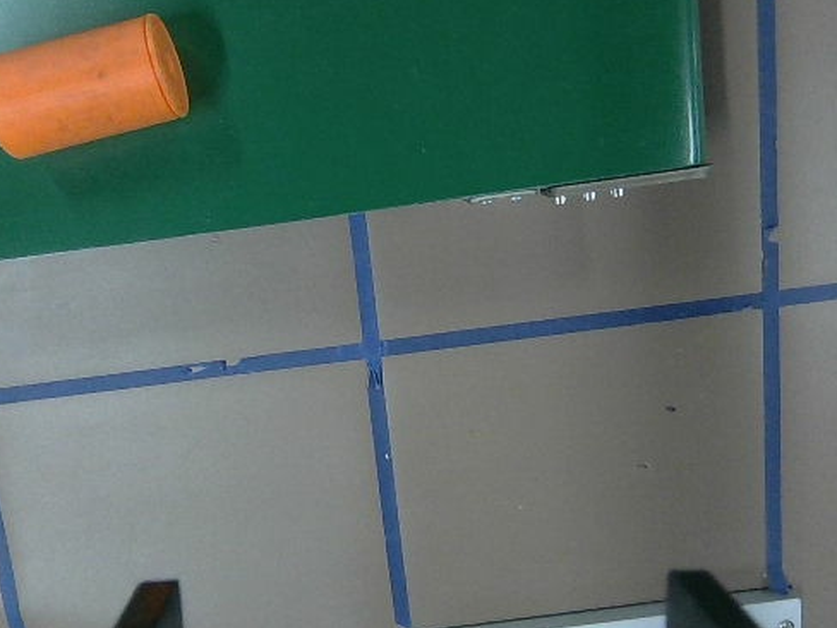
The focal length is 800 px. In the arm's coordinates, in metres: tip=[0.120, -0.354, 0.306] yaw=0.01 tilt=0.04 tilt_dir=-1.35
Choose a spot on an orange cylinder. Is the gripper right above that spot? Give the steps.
Orange cylinder: at (76, 90)
Where the gripper would land: (377, 326)
Gap right in the picture ≈ -0.134 m
Gap up in the picture ≈ 0.126 m
Picture right, in the arm's axes = (cos(yaw), sin(yaw)) = (cos(0.01), sin(0.01)) = (1.000, 0.010)
Picture up, in the arm's axes = (-sin(yaw), cos(yaw)) = (-0.010, 1.000)
Move = gap right * picture right + gap up * picture up = -0.134 * (1.000, 0.010) + 0.126 * (-0.010, 1.000) = (-0.135, 0.125) m
New position = tip + move = (0.120, -0.354) + (-0.135, 0.125) = (-0.015, -0.229) m
Length of the move = sqrt((-0.135)^2 + 0.125^2) = 0.184 m
Lined up (within 0.02 m)? 0.184 >= 0.02, so no
